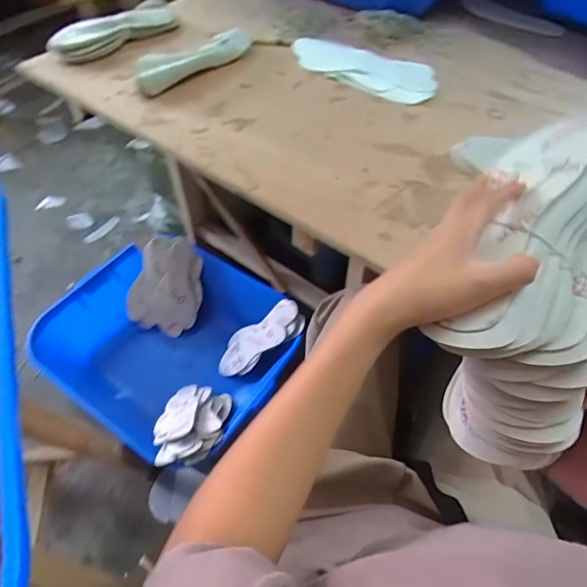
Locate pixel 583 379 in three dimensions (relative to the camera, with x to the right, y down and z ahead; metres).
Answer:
(0.193, 0.057, 0.278)

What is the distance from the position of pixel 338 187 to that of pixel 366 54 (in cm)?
35.6

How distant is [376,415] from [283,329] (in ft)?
1.740

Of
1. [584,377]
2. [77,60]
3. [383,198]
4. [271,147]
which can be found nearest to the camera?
[584,377]

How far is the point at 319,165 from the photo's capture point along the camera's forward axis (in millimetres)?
593

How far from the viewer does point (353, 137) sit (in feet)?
2.096

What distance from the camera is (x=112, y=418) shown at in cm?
90.8

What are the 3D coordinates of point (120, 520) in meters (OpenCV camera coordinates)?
(-0.367, 0.481, 0.887)

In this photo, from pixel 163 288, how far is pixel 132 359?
0.685 feet

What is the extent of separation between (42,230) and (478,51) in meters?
1.293

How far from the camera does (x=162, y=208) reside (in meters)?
1.327

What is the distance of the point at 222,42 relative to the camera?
751 millimetres

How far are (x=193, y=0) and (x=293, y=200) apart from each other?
595 millimetres

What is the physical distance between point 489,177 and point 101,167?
172.0cm

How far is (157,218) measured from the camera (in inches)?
52.78

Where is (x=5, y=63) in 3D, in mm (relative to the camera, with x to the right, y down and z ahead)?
(-1328, -1062, 1932)

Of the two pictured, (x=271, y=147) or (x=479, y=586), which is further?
(x=271, y=147)

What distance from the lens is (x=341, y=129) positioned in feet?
2.145

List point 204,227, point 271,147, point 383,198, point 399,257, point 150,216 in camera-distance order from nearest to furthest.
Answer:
point 399,257, point 383,198, point 271,147, point 204,227, point 150,216

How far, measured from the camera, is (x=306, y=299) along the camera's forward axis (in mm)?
1075

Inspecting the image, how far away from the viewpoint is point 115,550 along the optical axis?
92.0cm

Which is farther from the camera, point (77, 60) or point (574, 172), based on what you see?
point (77, 60)
